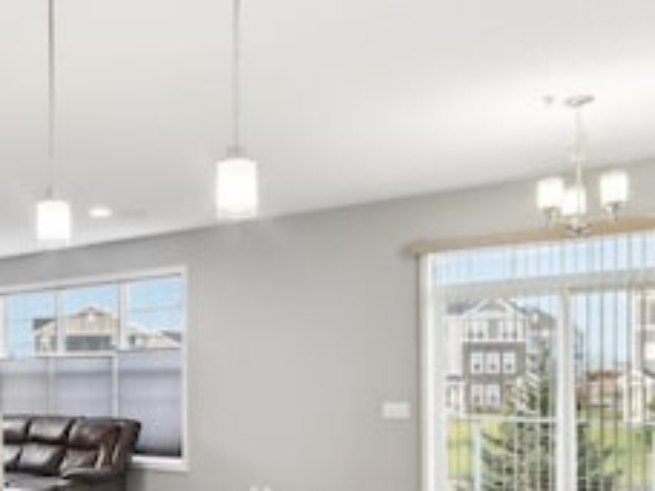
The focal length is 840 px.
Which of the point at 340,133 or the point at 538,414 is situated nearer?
the point at 340,133

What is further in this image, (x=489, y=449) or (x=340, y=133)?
(x=489, y=449)

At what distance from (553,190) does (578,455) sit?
77.9 inches

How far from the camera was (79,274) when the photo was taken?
816 centimetres

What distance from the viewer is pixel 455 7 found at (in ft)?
11.0

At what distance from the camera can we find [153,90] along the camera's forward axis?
3.98m

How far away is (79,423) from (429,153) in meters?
4.26

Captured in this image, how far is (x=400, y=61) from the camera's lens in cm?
385

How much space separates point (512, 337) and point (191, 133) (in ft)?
9.01

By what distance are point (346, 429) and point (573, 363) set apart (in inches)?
67.3

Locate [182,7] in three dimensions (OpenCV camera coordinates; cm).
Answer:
(-55, -85, 316)

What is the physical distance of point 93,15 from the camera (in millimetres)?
3171

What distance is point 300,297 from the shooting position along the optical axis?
272 inches

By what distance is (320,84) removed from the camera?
13.3 feet

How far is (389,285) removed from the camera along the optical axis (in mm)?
6543

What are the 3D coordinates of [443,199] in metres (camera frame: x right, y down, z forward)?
(0.78, -0.29, 6.44)

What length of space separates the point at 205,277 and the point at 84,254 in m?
1.52

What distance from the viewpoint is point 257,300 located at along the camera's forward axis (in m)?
7.12

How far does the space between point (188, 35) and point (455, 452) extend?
3887 millimetres

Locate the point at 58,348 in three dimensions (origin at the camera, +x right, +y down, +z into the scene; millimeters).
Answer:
(-2794, 1059, 8296)
